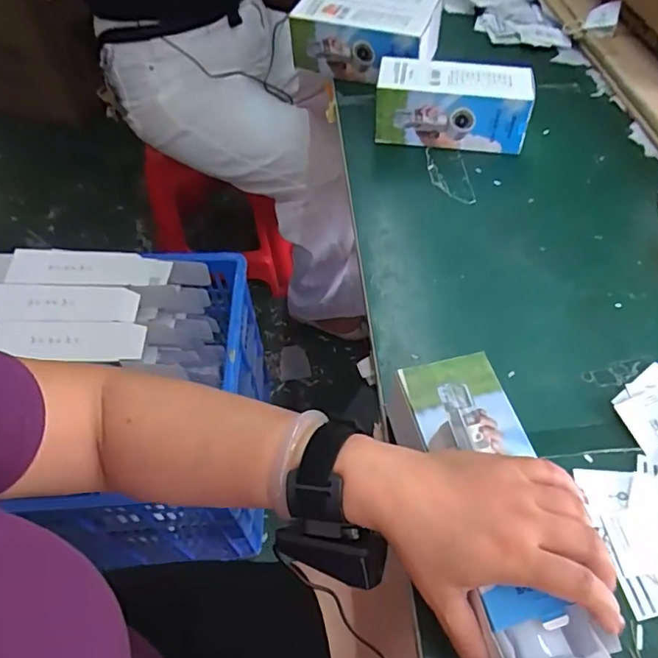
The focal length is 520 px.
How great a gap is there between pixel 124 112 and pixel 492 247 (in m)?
0.788

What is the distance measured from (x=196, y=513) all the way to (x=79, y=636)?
65.9 cm

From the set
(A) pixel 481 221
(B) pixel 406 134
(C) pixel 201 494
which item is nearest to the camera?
(C) pixel 201 494

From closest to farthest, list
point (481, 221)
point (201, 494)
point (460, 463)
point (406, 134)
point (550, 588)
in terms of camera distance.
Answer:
point (550, 588) → point (460, 463) → point (201, 494) → point (481, 221) → point (406, 134)

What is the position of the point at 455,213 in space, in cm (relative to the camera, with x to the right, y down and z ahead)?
(14.2, -12.9, 57.4)

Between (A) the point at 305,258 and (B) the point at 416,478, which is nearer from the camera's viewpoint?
(B) the point at 416,478

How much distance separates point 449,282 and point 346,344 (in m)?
0.813

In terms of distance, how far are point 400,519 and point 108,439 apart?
0.189 m

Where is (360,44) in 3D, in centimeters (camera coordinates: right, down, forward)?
(4.3, -36.5, 68.5)

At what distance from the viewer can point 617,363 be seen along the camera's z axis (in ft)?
1.468

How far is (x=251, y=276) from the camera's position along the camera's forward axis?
1.393 m

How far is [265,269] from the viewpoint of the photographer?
135.9cm

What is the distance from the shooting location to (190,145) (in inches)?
39.59

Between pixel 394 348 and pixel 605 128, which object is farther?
pixel 605 128

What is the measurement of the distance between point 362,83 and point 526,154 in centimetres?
24.8

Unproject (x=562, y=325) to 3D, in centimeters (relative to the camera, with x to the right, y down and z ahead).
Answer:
(22.4, -0.3, 47.6)

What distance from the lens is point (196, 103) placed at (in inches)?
39.51

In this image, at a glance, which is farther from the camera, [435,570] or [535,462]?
[535,462]

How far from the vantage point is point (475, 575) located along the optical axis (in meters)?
0.272

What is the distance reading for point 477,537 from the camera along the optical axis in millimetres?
271

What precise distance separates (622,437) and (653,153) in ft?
1.368

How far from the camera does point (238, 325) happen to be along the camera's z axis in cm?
97.6

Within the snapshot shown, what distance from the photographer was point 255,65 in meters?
1.033
